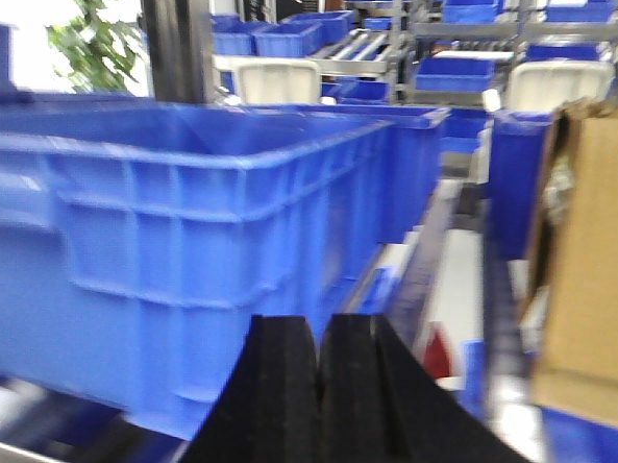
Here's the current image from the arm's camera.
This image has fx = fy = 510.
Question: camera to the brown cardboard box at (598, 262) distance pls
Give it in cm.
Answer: 30.2

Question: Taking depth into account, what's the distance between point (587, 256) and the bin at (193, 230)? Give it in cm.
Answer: 22.9

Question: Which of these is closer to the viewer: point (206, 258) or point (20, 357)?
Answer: point (206, 258)

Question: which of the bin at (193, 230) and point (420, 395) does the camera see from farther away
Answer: bin at (193, 230)

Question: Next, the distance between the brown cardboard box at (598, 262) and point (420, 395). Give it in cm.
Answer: 26.5

